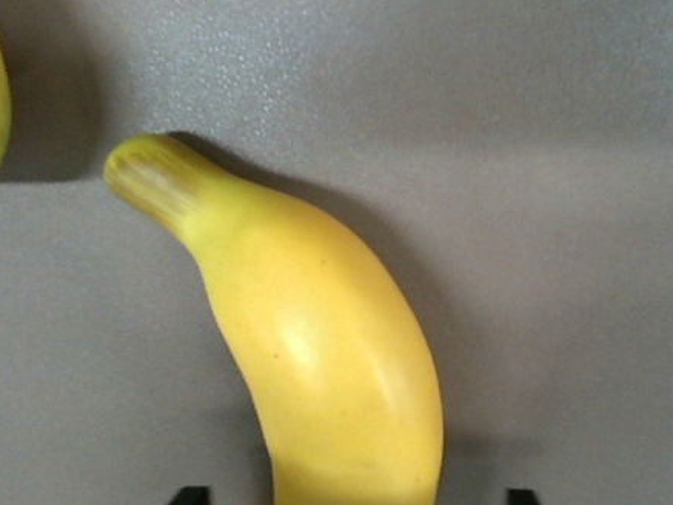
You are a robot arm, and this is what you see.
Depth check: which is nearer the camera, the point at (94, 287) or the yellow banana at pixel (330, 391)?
yellow banana at pixel (330, 391)
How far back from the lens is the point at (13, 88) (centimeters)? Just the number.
14.6
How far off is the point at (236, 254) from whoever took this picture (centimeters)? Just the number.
12.1
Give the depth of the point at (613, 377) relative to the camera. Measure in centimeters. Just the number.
13.9
